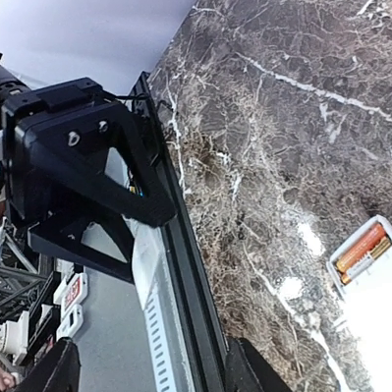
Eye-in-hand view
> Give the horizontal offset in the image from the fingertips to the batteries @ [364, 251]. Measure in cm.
Right by 14.0 centimetres
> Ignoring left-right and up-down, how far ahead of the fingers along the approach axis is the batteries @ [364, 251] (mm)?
92 millimetres
